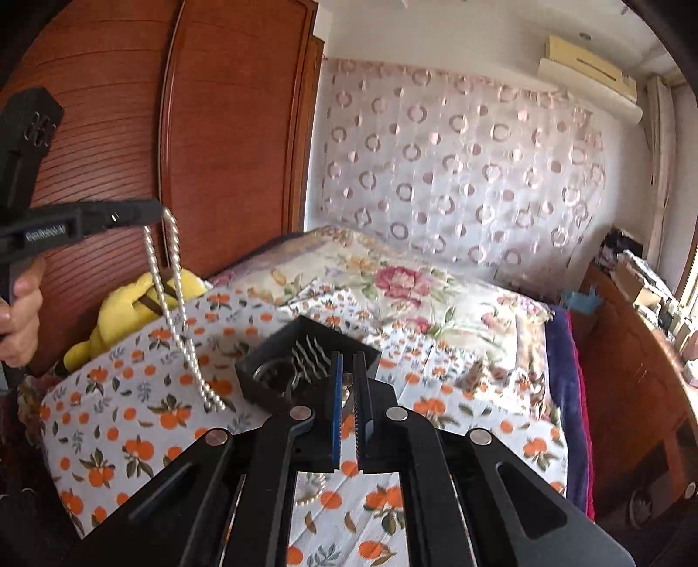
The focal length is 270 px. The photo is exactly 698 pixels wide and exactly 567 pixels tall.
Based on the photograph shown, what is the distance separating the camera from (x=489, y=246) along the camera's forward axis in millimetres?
1830

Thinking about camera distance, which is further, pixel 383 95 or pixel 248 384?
pixel 383 95

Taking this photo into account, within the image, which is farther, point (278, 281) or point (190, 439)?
point (278, 281)

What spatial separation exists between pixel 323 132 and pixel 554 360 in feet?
7.484

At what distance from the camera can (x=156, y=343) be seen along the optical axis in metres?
0.348

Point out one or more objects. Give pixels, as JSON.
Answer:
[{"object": "black box", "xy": [262, 375]}, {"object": "orange-print cloth", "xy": [131, 436]}, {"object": "pearl necklace", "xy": [179, 296]}]

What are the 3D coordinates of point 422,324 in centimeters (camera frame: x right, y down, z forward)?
(26.7, 10.6, 92.7)

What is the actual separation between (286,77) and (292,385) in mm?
1325

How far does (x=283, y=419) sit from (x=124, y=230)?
0.948m

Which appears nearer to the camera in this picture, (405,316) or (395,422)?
(395,422)

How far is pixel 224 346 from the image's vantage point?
0.374 meters

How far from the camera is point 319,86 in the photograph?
71.40 inches

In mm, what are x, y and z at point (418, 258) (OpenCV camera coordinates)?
(381, -193, 1415)

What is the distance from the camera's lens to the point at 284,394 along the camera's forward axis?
29.3 cm

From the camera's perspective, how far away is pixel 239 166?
0.977 metres

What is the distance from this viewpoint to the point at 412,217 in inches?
79.50

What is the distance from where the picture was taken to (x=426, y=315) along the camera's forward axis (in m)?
0.987

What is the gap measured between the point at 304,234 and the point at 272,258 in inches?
15.66
